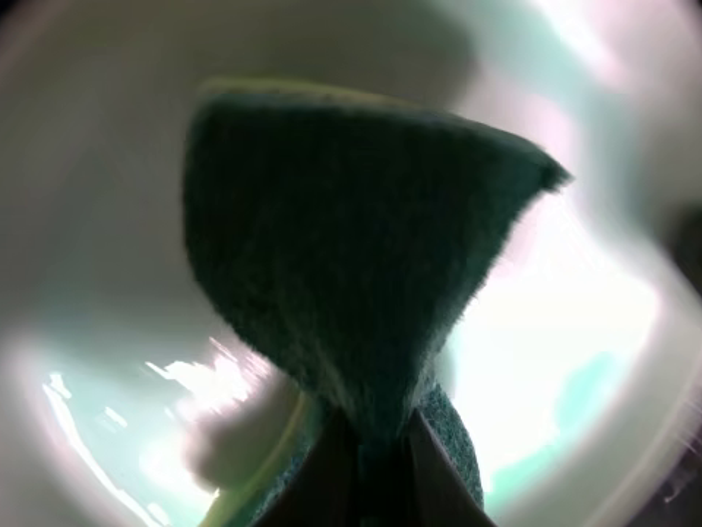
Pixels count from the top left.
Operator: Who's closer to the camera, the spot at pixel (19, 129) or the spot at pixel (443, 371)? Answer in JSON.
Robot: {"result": "spot at pixel (19, 129)"}
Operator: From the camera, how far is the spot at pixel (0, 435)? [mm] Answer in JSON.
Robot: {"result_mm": 107}
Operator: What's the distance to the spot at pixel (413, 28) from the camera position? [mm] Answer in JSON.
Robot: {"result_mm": 101}
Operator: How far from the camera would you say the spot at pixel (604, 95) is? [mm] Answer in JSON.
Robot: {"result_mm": 119}
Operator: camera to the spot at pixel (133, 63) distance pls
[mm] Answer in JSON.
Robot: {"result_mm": 90}
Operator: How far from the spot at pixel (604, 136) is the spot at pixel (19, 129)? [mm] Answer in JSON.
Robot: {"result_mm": 134}
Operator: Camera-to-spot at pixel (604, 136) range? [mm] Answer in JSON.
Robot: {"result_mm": 123}
